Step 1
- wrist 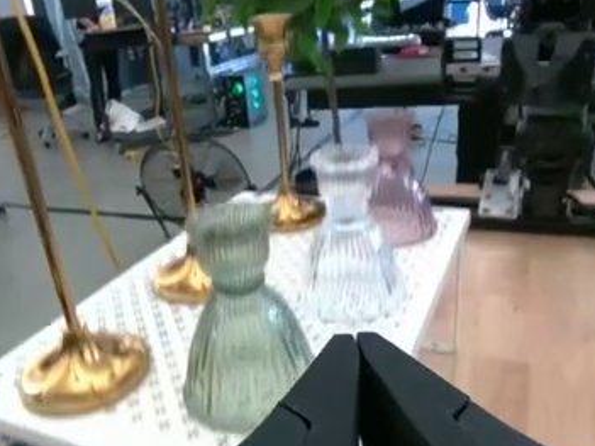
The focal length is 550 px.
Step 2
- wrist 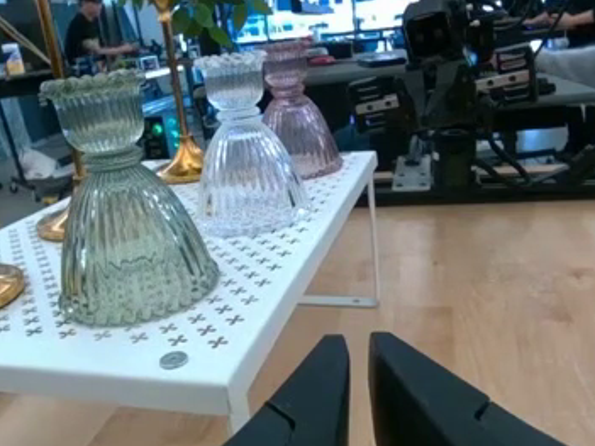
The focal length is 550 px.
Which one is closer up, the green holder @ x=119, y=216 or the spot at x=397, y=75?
The green holder @ x=119, y=216 is in front.
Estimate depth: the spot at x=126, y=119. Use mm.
Somewhere near 215 millimeters.
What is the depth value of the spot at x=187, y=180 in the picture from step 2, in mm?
Looks like 419 millimeters.
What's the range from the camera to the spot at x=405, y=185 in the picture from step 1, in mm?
It's roughly 399 millimeters from the lens.
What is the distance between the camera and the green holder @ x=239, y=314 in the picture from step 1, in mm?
That's 241 millimeters.
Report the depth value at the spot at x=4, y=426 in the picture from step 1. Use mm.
261 millimeters from the camera.
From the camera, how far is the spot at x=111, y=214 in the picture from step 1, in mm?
3250 millimeters from the camera.
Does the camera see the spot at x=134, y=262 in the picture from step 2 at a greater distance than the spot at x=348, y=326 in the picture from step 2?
no
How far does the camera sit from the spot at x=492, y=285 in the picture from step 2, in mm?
Somewhere near 500 millimeters.
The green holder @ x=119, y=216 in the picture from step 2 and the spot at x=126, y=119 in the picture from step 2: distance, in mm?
Straight line: 37 millimeters.
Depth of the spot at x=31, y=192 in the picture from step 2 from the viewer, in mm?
It's 4419 millimeters away.
